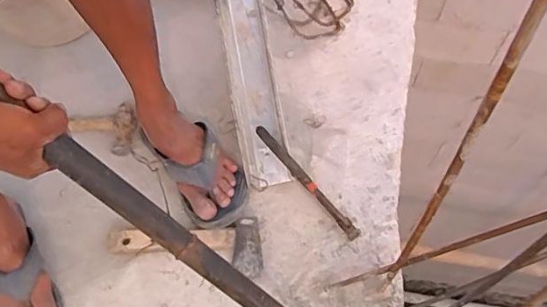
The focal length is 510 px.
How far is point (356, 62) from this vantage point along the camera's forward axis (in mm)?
985

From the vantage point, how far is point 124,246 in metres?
0.758

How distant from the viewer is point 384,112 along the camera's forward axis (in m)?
0.899

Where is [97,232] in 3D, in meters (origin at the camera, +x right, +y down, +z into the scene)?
(-0.274, 0.124, 0.797)

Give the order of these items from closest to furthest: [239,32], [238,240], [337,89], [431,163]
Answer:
[238,240] < [239,32] < [337,89] < [431,163]

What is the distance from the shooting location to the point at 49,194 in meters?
0.818

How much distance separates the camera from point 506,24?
2.235 m

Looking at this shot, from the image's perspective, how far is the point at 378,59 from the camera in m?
0.978

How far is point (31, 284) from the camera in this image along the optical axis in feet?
2.327

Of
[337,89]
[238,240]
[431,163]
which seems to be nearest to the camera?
[238,240]

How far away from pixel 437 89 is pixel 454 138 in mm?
263

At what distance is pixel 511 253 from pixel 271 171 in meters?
1.811

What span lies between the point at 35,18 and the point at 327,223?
640mm

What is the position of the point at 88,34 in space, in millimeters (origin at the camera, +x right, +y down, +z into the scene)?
(-363, -233, 1012)

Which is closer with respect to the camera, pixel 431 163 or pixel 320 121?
pixel 320 121

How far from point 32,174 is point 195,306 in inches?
13.50

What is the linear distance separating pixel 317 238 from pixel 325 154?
0.496 feet

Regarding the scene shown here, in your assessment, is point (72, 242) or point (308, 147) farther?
point (308, 147)

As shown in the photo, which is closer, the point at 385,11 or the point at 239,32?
the point at 239,32

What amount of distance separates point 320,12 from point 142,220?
2.084 feet

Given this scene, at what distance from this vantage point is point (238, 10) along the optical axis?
2.850ft

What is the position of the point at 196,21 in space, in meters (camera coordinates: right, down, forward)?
(-0.145, -0.247, 0.972)

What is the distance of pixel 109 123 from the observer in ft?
2.920
